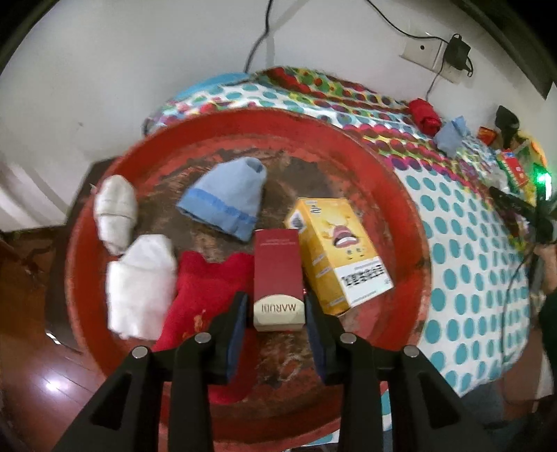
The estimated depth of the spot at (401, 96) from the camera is 13 inches.
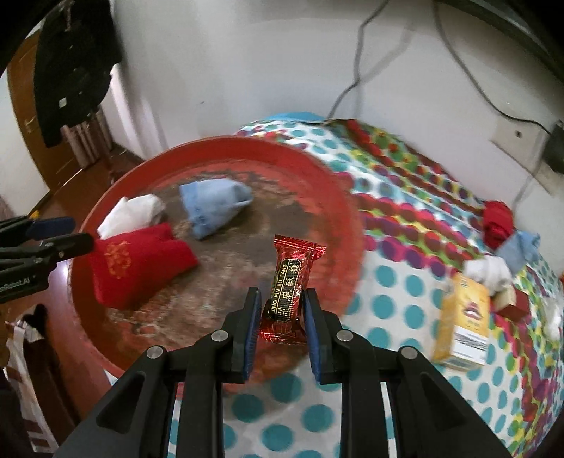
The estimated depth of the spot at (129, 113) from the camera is 35 inches.
